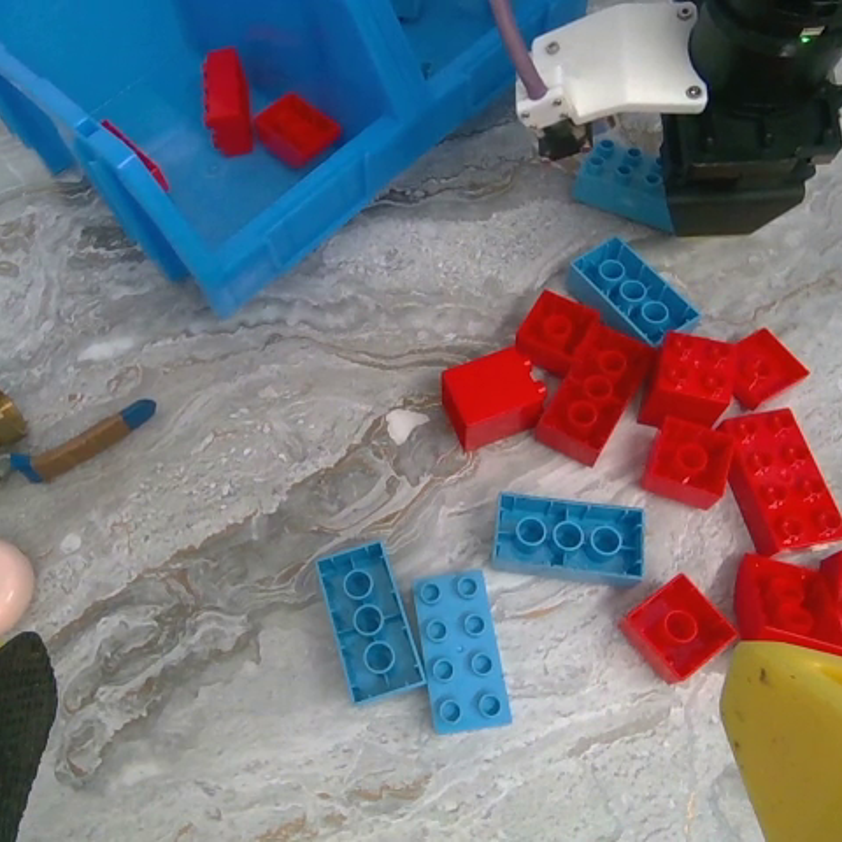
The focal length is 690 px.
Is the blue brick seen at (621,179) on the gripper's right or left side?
Right.

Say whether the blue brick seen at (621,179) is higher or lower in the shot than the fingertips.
Higher.

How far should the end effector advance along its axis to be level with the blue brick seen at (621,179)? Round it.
About 33cm.

